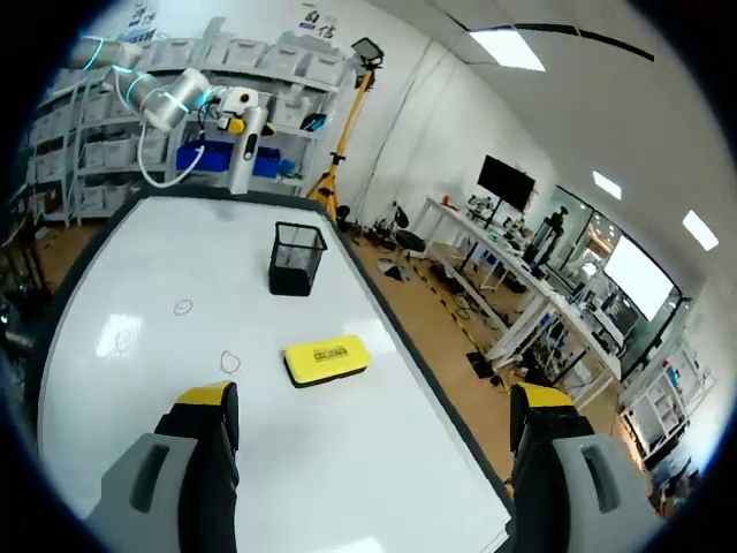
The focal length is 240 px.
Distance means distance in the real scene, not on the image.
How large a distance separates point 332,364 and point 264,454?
0.453 ft

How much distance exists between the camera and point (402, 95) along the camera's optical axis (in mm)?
2058

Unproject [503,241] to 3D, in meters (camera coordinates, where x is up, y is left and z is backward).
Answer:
(0.332, -1.049, -1.757)

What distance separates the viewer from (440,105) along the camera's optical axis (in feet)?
7.471

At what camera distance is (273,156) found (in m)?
1.694

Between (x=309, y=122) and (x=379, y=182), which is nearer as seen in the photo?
(x=309, y=122)

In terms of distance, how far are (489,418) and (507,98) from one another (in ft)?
12.783

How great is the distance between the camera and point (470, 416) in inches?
49.14

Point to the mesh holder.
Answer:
[296,259]

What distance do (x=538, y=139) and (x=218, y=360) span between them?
16.786 feet

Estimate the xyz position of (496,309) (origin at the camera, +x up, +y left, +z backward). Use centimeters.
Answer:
(-32.7, -147.5, -265.9)

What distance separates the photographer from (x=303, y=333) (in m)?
0.336

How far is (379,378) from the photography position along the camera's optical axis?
1.052 ft

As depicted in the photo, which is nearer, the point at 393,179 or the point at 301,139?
the point at 301,139

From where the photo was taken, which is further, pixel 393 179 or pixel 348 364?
pixel 393 179

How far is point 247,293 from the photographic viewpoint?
35.1 cm

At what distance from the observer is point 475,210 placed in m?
2.802

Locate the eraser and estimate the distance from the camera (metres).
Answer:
[328,361], 0.283 metres

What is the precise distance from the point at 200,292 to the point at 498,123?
3991 millimetres
